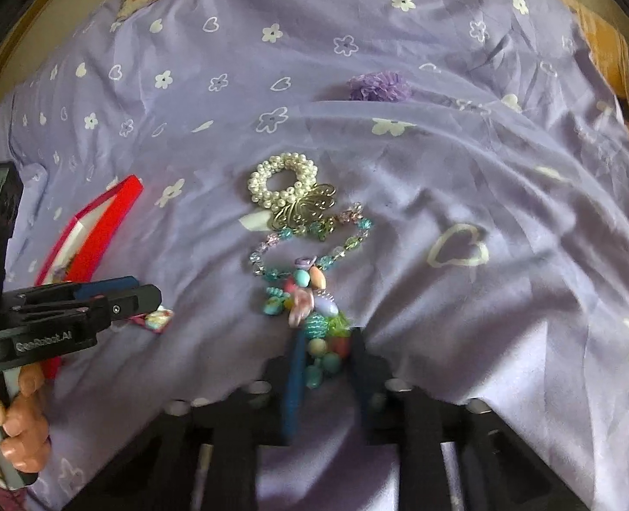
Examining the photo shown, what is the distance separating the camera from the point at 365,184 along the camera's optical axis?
182 millimetres

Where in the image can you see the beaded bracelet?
(314, 273)

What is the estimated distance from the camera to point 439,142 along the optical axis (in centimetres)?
17.7

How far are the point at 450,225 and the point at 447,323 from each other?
0.220 ft

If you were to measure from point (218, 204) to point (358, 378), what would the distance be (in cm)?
18.9

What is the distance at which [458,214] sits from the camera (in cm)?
14.8

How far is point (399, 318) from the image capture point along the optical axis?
11.4cm

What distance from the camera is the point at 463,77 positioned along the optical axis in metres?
0.314

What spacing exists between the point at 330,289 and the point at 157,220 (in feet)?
0.671

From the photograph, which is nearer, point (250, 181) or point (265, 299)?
point (265, 299)

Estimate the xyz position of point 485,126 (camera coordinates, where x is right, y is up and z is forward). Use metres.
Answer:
(0.170, 0.133, 0.205)

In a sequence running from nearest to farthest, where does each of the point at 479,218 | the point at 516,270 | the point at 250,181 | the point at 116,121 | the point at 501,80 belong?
the point at 516,270 < the point at 479,218 < the point at 250,181 < the point at 501,80 < the point at 116,121

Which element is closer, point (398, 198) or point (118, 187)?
point (398, 198)

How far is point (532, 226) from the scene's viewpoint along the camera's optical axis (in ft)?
0.421

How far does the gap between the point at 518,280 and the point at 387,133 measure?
0.163 m

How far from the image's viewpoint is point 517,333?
8.6cm

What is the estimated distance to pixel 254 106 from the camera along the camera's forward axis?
1.120 ft

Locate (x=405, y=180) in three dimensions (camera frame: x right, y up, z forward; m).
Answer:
(0.064, 0.053, 0.176)
